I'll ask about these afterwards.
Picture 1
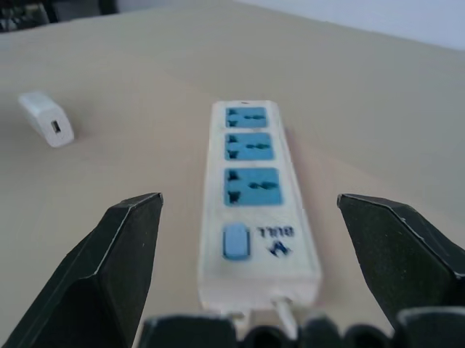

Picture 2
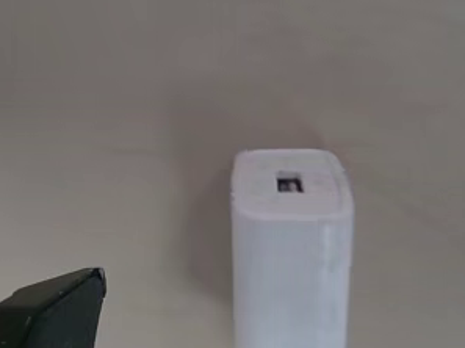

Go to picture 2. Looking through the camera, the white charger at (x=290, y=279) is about 12 centimeters away.
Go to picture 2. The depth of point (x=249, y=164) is 13 centimeters.
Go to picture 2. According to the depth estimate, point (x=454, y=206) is 15 centimeters from the camera.
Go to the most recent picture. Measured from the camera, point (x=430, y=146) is 14 centimeters away.
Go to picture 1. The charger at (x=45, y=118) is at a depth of 24 centimeters.
